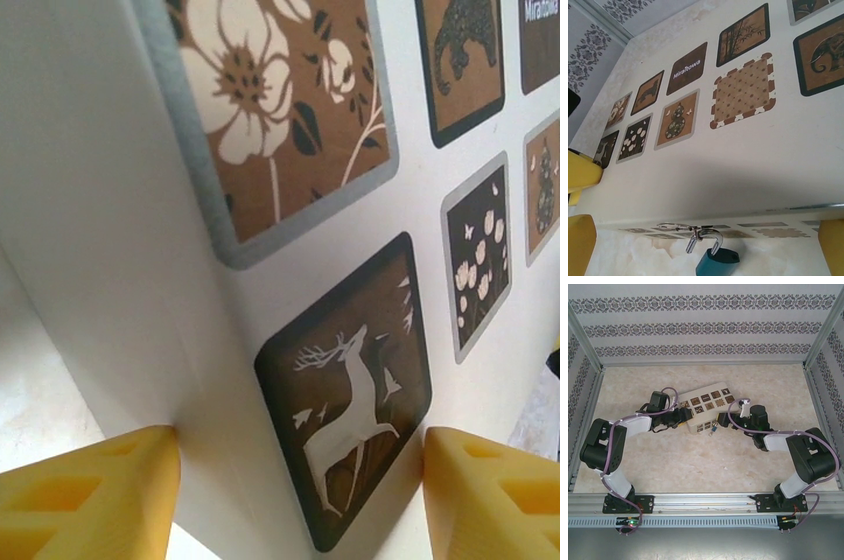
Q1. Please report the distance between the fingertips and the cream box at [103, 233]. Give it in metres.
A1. 0.06 meters

